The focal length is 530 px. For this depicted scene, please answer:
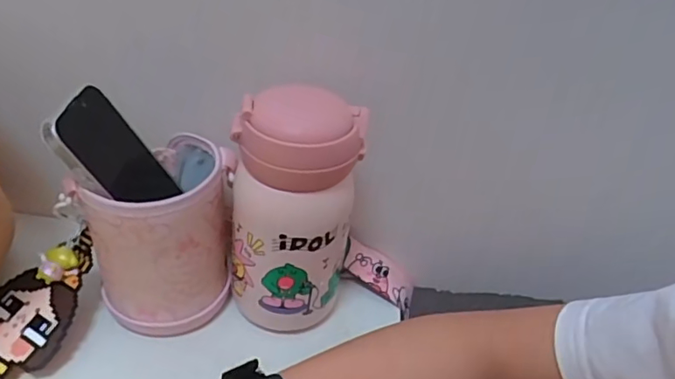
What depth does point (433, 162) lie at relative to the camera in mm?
442

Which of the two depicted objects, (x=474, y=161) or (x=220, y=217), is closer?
(x=220, y=217)

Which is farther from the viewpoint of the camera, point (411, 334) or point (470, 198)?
point (470, 198)

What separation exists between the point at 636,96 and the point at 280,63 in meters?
0.269

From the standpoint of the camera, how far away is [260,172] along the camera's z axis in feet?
1.077

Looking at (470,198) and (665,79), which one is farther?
(470,198)

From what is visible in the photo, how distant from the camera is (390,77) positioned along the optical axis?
377 mm

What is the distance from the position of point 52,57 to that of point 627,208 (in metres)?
0.495

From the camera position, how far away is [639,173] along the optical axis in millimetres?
440

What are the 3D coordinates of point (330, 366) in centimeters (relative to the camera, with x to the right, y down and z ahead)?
(-0.5, 10.8, 32.5)

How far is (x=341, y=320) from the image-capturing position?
431mm

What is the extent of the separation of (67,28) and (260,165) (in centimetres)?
21.3

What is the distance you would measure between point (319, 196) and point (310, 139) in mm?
42

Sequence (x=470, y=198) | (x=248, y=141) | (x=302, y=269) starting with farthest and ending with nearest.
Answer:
(x=470, y=198) > (x=302, y=269) > (x=248, y=141)

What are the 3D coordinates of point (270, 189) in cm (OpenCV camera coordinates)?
(-4.2, 0.0, 33.6)

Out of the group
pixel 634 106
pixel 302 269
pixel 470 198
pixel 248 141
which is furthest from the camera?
pixel 470 198

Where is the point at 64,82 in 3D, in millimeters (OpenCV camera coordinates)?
(-232, -91, 449)

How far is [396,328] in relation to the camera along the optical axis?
1.193 feet

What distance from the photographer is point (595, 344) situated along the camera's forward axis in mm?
313

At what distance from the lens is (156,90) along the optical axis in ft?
1.451

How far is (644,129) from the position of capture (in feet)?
1.381

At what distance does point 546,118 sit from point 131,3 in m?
0.319

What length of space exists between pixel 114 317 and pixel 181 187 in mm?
110
